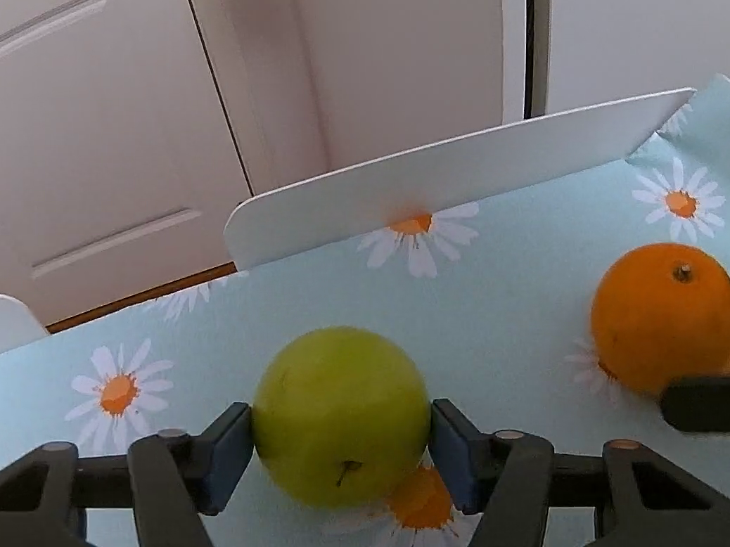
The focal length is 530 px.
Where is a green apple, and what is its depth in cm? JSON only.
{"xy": [342, 415], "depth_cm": 12.9}
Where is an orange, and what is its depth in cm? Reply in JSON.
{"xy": [665, 317], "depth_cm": 14.7}
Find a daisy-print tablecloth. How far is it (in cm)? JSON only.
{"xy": [524, 285], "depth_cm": 21.3}
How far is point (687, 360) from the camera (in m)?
0.146
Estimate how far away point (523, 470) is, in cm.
8.7
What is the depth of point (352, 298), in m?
0.222
